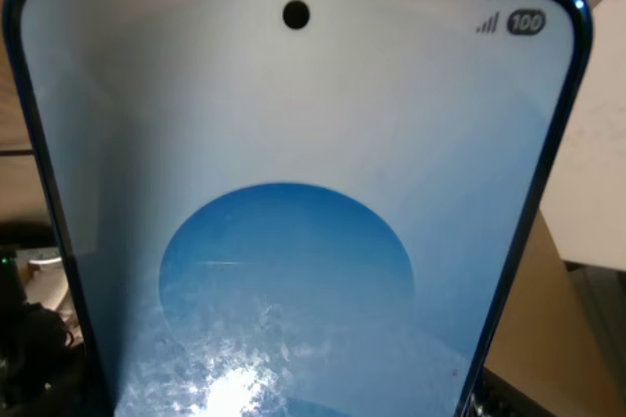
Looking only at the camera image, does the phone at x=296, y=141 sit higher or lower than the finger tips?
higher
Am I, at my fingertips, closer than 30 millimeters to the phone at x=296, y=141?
no
